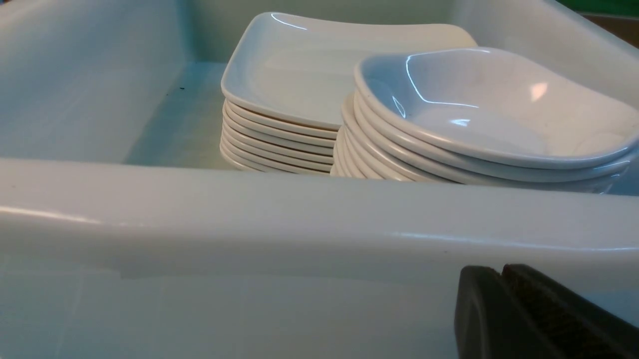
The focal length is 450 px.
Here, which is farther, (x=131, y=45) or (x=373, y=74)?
(x=131, y=45)

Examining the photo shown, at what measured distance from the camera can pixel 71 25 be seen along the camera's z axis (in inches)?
11.79

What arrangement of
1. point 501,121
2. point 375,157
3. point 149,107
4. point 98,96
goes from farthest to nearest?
point 149,107 → point 98,96 → point 501,121 → point 375,157

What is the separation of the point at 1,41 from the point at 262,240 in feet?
0.706

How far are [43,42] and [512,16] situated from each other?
388mm

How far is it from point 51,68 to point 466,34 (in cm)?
39.3

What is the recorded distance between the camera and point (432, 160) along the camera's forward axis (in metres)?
0.184

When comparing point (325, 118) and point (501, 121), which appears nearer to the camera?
point (501, 121)

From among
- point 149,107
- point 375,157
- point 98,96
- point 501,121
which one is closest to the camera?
point 375,157

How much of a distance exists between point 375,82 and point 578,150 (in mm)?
103

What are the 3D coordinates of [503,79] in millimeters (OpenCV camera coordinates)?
(106, -62, 264)

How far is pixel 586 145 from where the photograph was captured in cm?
21.2

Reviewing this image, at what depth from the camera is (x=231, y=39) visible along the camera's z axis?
56.2 centimetres

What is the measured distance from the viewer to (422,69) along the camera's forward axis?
0.263 m

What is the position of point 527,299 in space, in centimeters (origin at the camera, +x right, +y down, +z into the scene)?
(4.2, 2.3, 9.3)

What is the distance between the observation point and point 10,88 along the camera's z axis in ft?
0.801

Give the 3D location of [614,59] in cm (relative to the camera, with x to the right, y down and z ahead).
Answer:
(18.6, -8.0, 28.7)

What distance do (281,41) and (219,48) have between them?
0.110 meters

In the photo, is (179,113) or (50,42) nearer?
(50,42)

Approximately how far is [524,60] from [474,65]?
0.028m

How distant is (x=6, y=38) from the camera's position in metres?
0.242

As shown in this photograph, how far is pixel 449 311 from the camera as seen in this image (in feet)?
0.442

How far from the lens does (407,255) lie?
0.121 m
